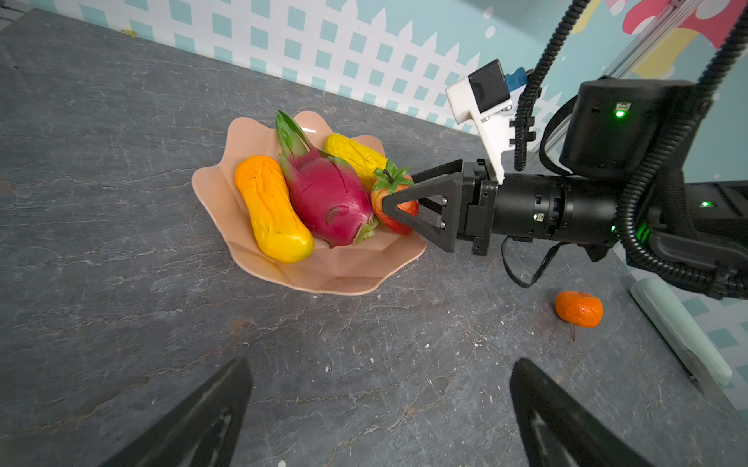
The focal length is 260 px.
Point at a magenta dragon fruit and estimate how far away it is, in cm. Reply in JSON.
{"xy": [331, 200], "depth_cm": 27.0}
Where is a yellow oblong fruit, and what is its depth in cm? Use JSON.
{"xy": [284, 239], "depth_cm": 24.6}
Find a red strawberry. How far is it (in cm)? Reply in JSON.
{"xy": [393, 179], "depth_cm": 27.3}
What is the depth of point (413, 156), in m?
0.53
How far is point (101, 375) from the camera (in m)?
0.19
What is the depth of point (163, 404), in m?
0.20
